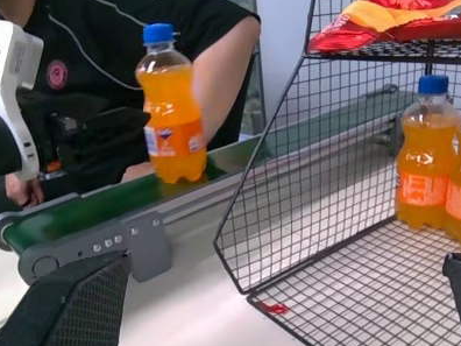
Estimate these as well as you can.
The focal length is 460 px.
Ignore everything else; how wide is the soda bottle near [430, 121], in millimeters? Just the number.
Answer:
52
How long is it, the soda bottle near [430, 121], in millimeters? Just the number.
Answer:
155
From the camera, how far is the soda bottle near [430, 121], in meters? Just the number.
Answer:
0.45
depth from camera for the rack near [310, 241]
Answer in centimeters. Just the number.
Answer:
50
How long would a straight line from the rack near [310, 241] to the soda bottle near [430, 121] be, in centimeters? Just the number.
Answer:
17
